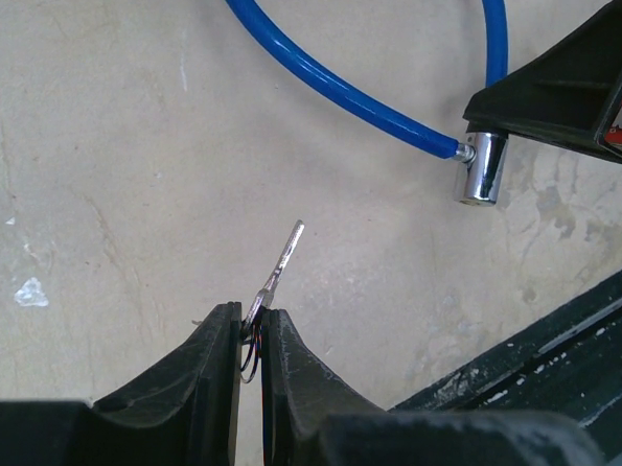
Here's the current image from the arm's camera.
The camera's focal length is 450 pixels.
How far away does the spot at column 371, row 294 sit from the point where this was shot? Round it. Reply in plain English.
The spot at column 371, row 294 sits about 32 cm away.
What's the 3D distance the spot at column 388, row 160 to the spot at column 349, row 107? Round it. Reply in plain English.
I get 8 cm.
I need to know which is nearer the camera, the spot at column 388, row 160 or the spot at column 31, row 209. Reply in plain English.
The spot at column 31, row 209 is closer.
